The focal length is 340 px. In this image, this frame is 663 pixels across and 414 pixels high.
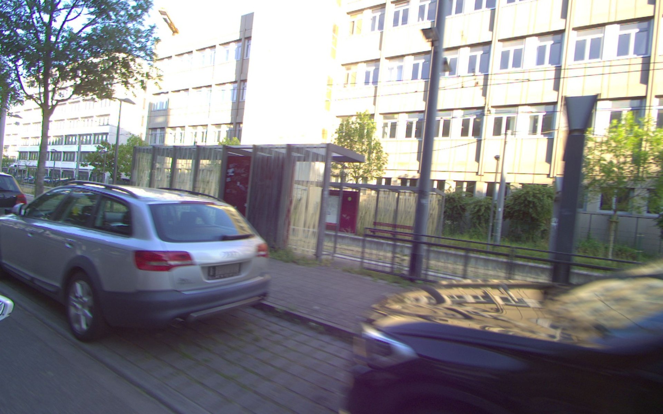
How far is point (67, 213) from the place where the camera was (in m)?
3.86

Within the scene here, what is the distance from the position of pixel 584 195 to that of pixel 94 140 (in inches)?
2946

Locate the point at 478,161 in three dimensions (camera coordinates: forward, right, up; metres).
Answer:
(24.82, 10.63, 3.80)

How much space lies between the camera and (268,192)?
355 inches

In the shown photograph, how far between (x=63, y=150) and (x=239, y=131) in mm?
51987

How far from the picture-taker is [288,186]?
28.2ft

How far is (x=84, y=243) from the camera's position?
3.31 metres

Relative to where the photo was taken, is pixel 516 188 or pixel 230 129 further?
pixel 230 129

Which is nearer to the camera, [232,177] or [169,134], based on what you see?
[232,177]

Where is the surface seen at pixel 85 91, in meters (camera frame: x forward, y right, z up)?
(6.64, -4.82, 2.33)

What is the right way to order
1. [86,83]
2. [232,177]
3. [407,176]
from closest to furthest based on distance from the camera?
[86,83], [232,177], [407,176]

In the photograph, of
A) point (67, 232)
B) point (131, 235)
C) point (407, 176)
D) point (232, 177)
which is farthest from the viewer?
point (407, 176)

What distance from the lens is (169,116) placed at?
4539 cm

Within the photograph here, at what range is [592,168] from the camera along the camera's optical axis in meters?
14.9

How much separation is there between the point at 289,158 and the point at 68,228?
544 cm

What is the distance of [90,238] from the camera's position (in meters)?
3.29

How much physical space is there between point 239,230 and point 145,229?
1.16 metres

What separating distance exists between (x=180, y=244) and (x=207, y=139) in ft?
134

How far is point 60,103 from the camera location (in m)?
6.88

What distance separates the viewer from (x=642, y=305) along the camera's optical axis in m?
2.19

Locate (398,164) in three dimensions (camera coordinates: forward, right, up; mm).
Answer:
(27910, 5389, 4132)

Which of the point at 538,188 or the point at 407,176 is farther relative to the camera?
the point at 407,176

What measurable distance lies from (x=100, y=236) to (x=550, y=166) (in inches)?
1004
